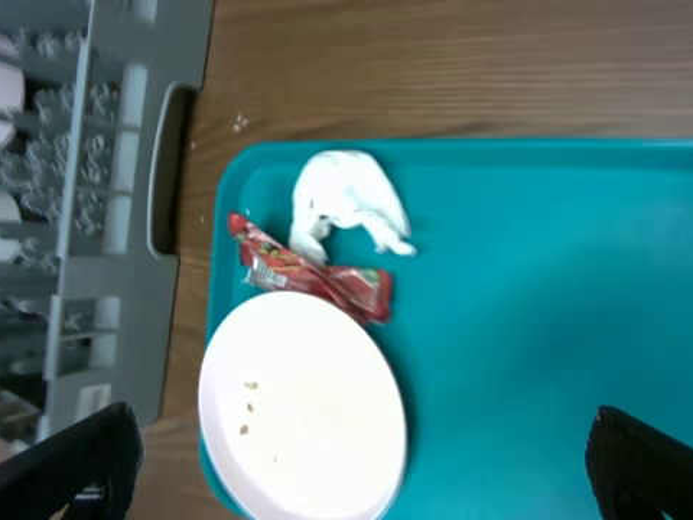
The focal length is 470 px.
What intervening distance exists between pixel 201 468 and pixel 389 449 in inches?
7.88

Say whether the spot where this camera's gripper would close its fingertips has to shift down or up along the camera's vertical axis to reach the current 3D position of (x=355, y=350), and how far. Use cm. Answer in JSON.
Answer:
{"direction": "down", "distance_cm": 3.0}

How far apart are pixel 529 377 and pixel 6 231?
0.501m

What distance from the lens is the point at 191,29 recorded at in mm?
408

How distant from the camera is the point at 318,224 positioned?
1.096 ft

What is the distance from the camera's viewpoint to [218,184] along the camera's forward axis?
39.3 cm

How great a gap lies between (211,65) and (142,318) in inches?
9.23

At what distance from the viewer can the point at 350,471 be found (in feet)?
1.118

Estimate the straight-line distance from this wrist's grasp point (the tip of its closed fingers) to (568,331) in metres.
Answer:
0.226

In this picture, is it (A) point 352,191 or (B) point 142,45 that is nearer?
(A) point 352,191

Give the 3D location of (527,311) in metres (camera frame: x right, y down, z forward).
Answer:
(0.114, 0.032, 0.290)

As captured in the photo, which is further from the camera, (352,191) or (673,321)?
(352,191)

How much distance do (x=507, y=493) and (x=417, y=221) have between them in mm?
186

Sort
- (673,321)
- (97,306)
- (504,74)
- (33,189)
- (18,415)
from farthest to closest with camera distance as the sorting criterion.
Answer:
(33,189) → (18,415) → (97,306) → (504,74) → (673,321)

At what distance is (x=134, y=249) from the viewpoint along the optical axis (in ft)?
1.316

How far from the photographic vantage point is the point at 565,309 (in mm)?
279

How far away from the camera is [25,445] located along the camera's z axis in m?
0.383

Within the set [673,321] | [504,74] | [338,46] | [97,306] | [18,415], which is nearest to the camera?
[673,321]

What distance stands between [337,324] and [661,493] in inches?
10.73

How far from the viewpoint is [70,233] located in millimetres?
355

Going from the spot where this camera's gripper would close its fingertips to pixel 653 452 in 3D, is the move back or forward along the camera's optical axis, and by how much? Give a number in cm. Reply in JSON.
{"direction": "back", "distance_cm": 2.3}

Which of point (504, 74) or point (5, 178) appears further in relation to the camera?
point (5, 178)

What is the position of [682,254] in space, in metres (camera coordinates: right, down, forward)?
(0.185, -0.003, 0.250)

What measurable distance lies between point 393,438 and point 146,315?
245mm

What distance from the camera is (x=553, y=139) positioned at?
0.270m

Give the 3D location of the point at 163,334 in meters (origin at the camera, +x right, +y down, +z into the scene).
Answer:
(-0.169, 0.069, 0.441)

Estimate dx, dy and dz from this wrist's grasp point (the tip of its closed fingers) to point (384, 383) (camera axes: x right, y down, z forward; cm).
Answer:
(2.4, 5.0, 22.6)
